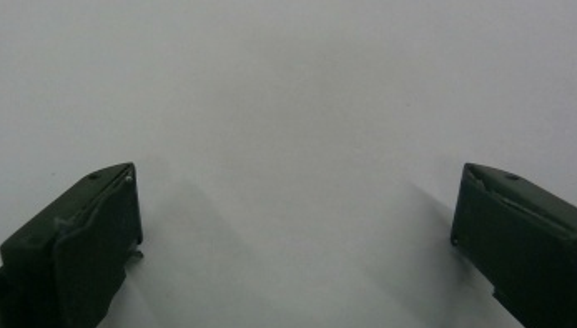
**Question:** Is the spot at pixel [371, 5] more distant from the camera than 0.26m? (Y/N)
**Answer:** N

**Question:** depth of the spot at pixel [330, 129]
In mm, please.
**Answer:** 123mm

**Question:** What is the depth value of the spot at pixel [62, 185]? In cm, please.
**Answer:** 10.8cm

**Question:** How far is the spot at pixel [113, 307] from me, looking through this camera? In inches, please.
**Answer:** 3.7in

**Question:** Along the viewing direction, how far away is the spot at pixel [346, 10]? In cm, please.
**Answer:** 15.0cm

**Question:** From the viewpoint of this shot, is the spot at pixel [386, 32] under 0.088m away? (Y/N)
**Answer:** N

